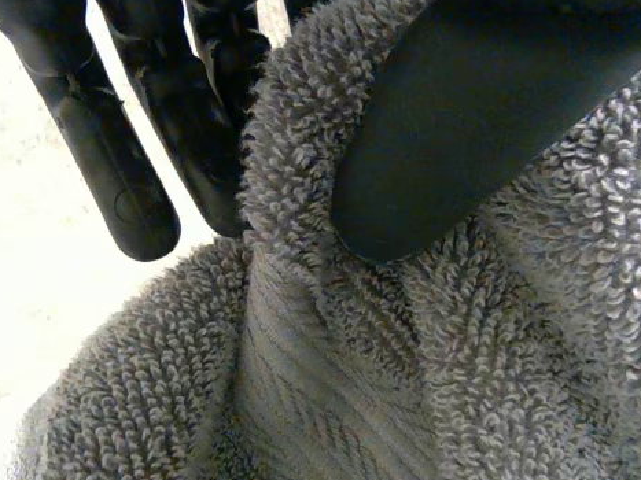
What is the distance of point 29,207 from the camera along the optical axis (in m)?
0.588

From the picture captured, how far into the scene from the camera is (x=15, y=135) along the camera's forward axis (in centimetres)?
57.1

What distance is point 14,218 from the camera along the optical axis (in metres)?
0.584

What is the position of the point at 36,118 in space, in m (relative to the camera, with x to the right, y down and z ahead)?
(-0.311, -0.133, 0.575)

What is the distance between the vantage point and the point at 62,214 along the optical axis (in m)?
0.600

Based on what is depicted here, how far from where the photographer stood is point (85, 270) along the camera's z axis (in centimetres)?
61.9

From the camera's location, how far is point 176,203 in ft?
2.102

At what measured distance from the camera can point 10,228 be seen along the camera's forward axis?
0.584m

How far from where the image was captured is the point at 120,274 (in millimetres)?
633

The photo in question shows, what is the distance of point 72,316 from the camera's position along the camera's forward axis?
622mm
